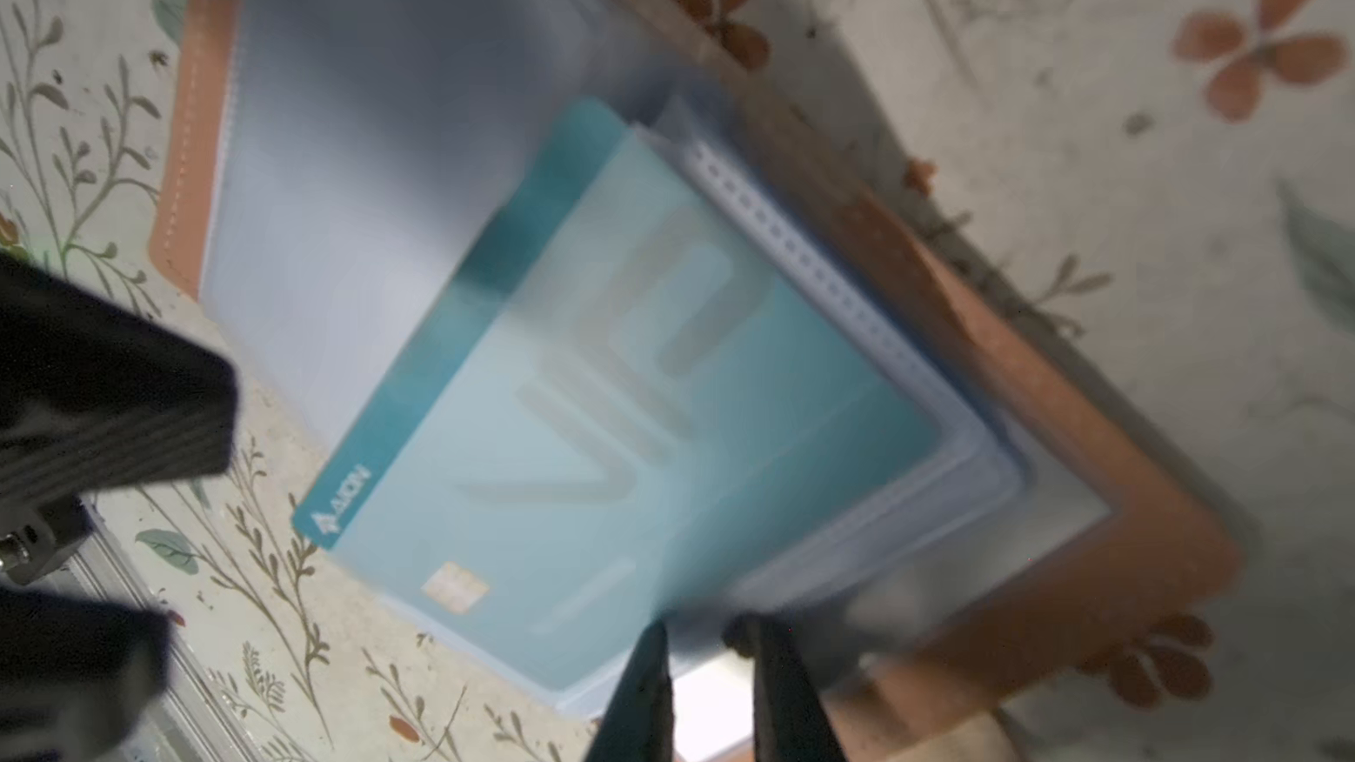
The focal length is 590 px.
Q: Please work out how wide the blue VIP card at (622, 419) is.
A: Roughly 2 inches
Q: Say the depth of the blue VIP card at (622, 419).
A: Roughly 3 inches
